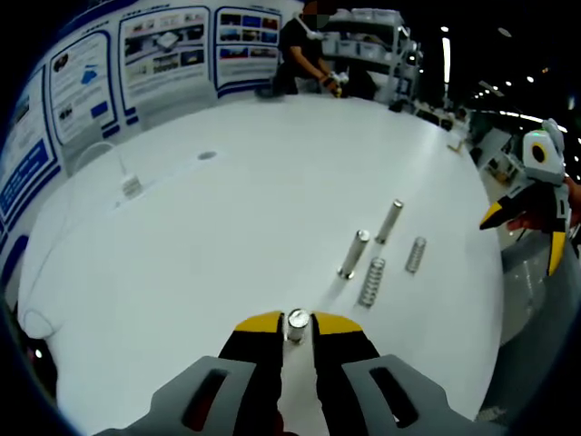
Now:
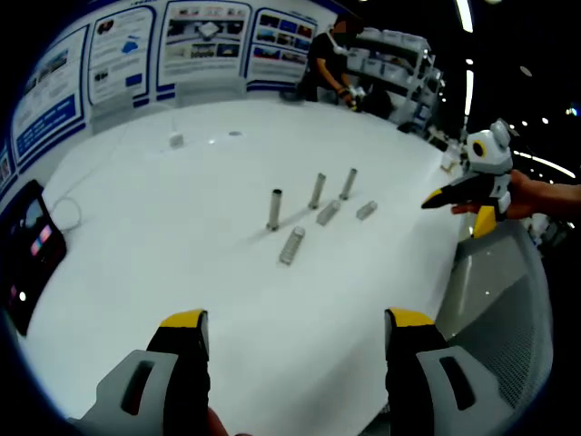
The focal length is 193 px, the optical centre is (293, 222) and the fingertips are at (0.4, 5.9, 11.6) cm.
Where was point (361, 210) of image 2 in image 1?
[411, 258]
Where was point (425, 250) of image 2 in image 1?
[483, 273]
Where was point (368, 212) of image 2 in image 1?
[418, 256]
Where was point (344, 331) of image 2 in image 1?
out of view
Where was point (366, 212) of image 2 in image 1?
[416, 257]
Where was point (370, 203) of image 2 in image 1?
[417, 241]
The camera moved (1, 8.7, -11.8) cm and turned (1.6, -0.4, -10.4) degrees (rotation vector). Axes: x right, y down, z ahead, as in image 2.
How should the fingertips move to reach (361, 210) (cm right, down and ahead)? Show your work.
Same point in image 1: (411, 258)
Lens distortion: too large to triangulate
Depth ≈ 29.6 cm
Right of the camera ≈ 10.9 cm
Down from the camera ≈ -2.0 cm
From the fingertips = (right, down, depth) - fingertips = (10.9, -2.0, 29.6) - (0.4, 5.9, 11.6) = (10.5, -7.9, 18.0) cm
Between the fingers? no
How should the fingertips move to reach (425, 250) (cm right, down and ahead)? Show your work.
Same point in image 1: (483, 273)
Lens distortion: too large to triangulate
Depth ≈ 27.0 cm
Right of the camera ≈ 22.3 cm
Down from the camera ≈ 4.7 cm
From the fingertips = (right, down, depth) - fingertips = (22.3, 4.7, 27.0) - (0.4, 5.9, 11.6) = (21.9, -1.2, 15.4) cm
Between the fingers? no
